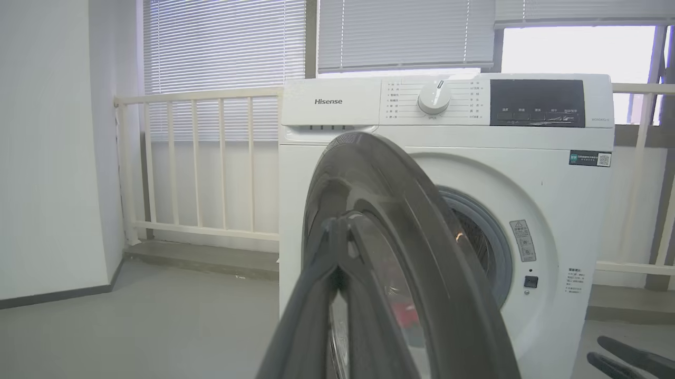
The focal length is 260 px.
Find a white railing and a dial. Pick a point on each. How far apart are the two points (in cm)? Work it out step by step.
White railing: at (193, 100), depth ≈ 149.4 cm
Dial: at (434, 93), depth ≈ 45.0 cm
Gap across the image ≈ 106.9 cm
Depth gap = 149.4 - 45.0 = 104.4 cm
Total distance = √(gap across the image² + depth gap²) = √(106.9² + 104.4²) = 149.4 cm
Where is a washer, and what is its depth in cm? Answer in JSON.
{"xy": [504, 135], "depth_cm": 43.7}
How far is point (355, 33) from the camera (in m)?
1.370
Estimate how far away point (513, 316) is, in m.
0.475
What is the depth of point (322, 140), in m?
0.499
